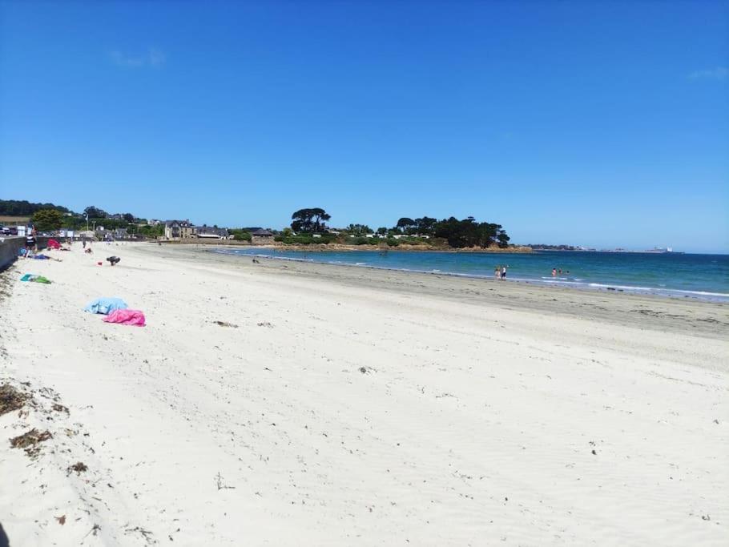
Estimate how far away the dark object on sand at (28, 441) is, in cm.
394.3
